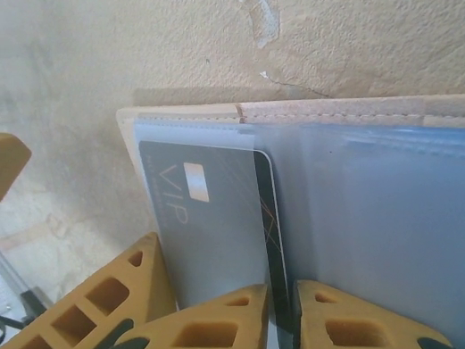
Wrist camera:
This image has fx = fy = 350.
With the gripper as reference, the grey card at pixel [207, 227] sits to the left.
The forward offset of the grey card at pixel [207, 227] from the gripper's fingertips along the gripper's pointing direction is 1.5 cm.
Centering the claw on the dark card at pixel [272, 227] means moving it 0.3 cm to the left and 2.1 cm up.
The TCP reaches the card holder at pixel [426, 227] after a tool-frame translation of 2.6 cm to the right, 3.4 cm up and 1.6 cm back.
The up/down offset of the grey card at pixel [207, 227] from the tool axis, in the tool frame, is 1.2 cm up.
